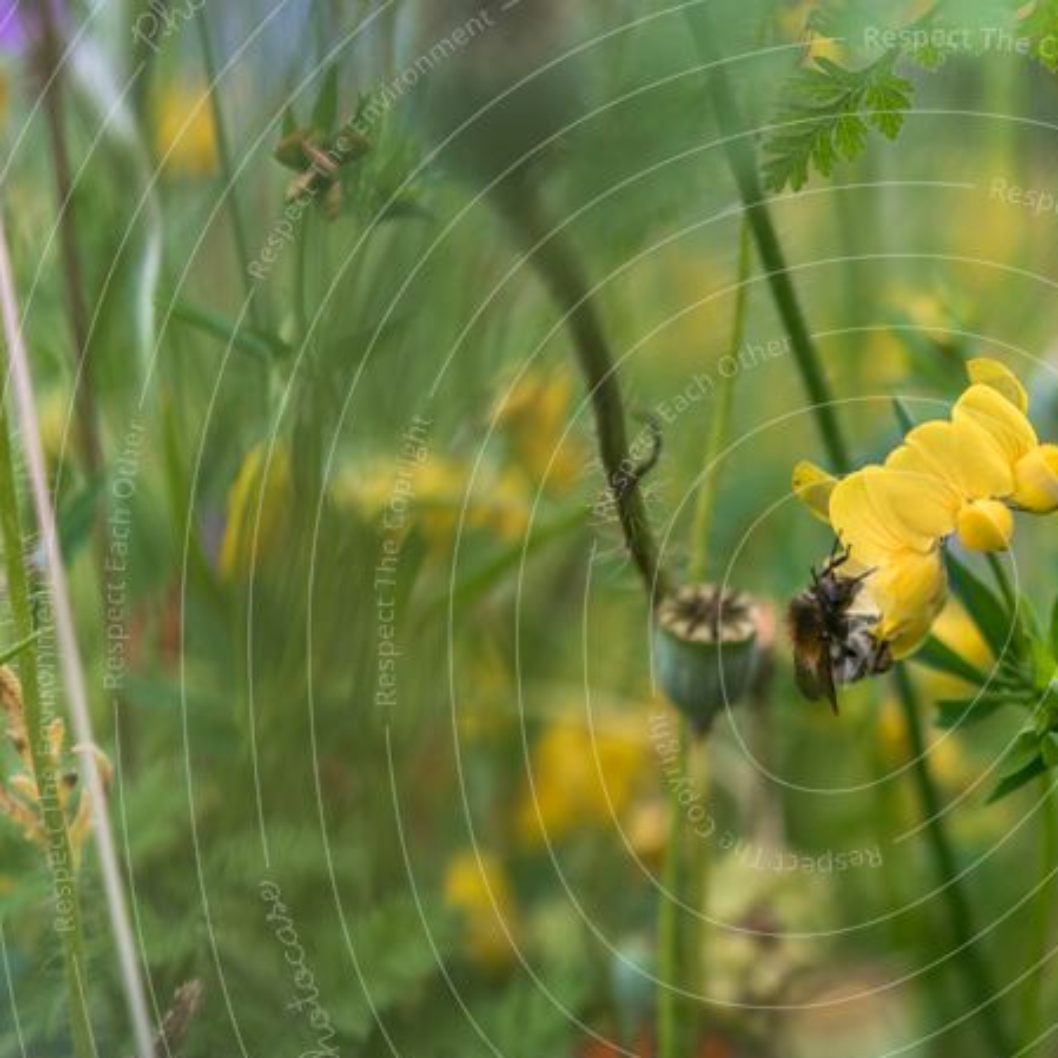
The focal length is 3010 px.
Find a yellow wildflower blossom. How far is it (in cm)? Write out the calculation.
Position in the image: (939, 500)
Edges: (856, 602), (1028, 404)
Size in the image = √((1028 − 856)² + (602 − 404)²) = 262 px
Real size ≈ 2.4 cm
Distance = focal length × real size / size in the image = 3010 × 2.4 / 262 = 27.6 cm
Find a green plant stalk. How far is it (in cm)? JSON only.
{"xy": [906, 693], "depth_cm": 28.8}
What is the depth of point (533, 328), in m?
0.284
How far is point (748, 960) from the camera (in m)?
0.290
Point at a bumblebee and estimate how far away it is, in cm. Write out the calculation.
Position in the image: (832, 635)
Edges: (830, 559), (837, 712)
Size in the image = √((837 − 830)² + (712 − 559)²) = 153 px
Real size ≈ 1.4 cm
Distance = focal length × real size / size in the image = 3010 × 1.4 / 153 = 27.5 cm
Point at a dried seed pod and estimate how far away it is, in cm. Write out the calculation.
Position in the image: (705, 649)
Edges: (701, 734), (712, 583)
Size in the image = √((712 − 701)² + (734 − 583)²) = 151 px
Real size ≈ 1.4 cm
Distance = focal length × real size / size in the image = 3010 × 1.4 / 151 = 27.9 cm
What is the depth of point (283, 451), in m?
0.282
